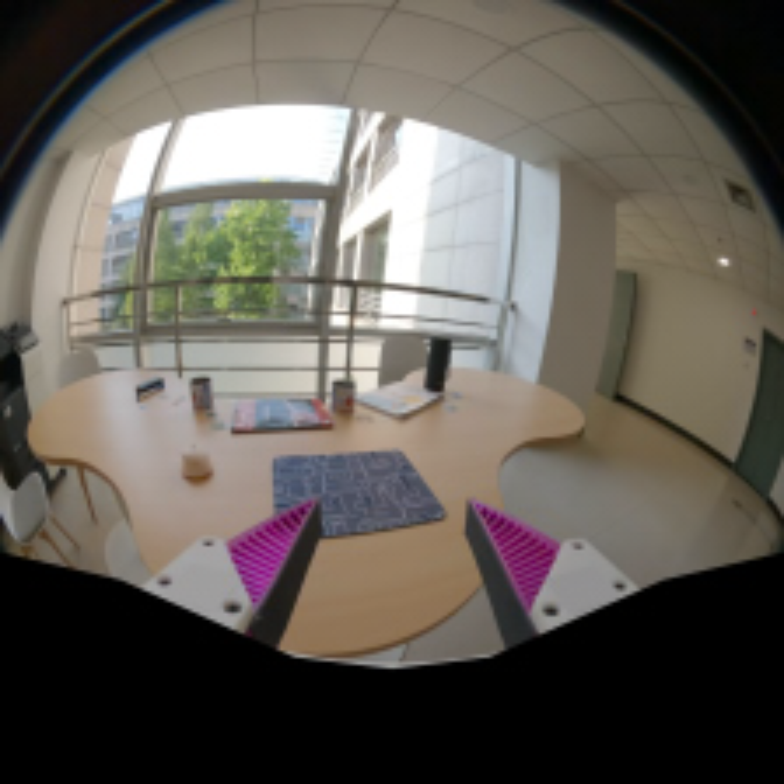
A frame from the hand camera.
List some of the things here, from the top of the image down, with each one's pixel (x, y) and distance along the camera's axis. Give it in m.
- black cylindrical bottle: [439, 348], 1.149 m
- white chair: [400, 355], 1.934 m
- open white book: [397, 400], 1.022 m
- magazine: [250, 414], 0.800 m
- beige cup: [194, 460], 0.507 m
- dark blue patterned placemat: [362, 491], 0.560 m

